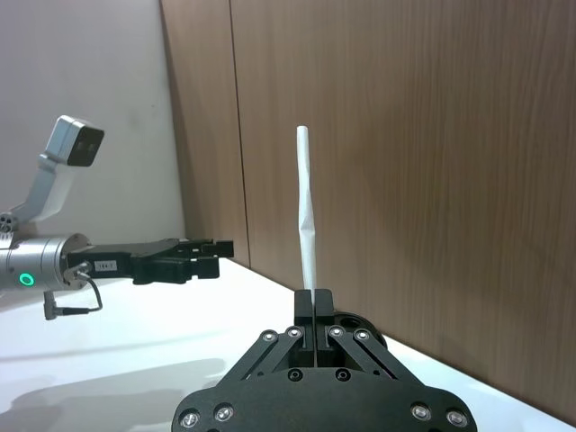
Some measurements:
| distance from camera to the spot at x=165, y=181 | 97.5 centimeters |
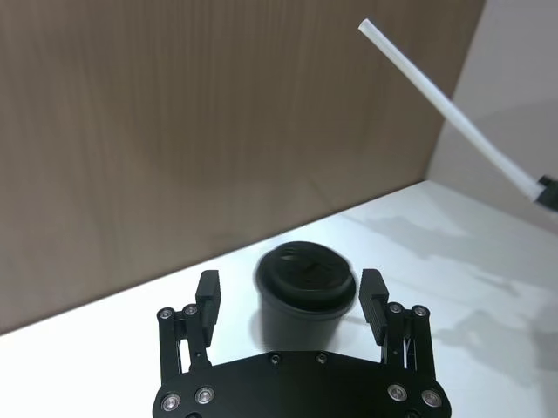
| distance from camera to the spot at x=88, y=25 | 26.1 centimeters |
